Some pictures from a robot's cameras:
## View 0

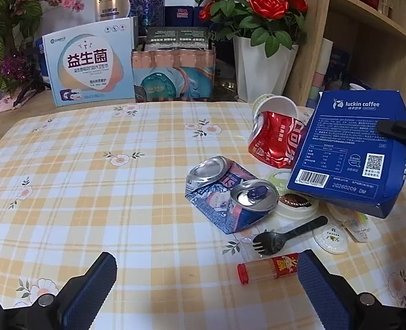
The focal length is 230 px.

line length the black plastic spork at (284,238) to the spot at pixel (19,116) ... 81cm
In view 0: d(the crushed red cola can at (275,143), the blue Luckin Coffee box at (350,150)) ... 16cm
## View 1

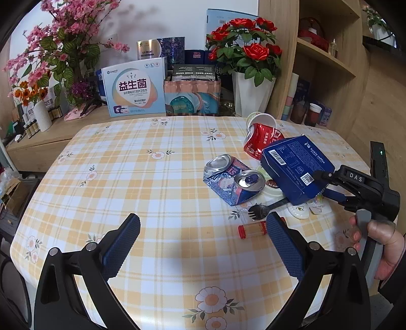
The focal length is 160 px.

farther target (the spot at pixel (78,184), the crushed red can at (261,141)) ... the crushed red can at (261,141)
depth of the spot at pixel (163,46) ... 50cm
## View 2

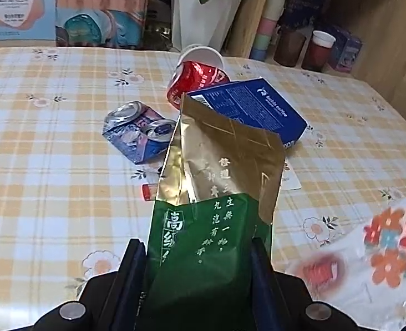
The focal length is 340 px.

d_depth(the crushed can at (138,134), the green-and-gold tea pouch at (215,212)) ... 33cm
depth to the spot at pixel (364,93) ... 83cm
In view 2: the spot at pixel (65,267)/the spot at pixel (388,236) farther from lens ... the spot at pixel (65,267)
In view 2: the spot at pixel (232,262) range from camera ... 11cm
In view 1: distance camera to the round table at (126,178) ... 30cm
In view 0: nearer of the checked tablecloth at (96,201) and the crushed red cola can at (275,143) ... the checked tablecloth
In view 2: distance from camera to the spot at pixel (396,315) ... 21cm
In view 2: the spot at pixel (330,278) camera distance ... 26cm
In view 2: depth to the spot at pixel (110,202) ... 38cm
